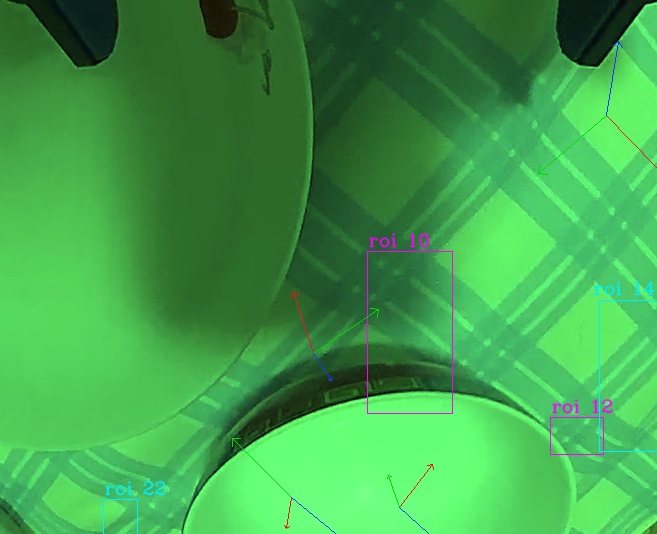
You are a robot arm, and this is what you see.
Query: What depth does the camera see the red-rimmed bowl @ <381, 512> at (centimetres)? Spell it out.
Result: Nineteen centimetres
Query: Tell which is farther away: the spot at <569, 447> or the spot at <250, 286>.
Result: The spot at <569, 447>
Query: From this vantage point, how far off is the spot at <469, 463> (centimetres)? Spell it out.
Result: Eighteen centimetres
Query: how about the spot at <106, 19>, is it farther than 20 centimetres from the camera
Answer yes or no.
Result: No
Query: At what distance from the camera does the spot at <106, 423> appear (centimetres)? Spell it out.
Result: Sixteen centimetres
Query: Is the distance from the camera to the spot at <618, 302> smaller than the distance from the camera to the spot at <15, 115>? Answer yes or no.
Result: No
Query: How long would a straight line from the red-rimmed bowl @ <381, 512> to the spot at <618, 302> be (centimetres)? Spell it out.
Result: Eleven centimetres
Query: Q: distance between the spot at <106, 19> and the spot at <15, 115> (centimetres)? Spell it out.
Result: Seven centimetres
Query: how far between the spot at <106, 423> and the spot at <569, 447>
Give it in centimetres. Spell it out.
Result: Seventeen centimetres
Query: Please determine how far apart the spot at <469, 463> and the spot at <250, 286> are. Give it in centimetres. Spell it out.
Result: Ten centimetres
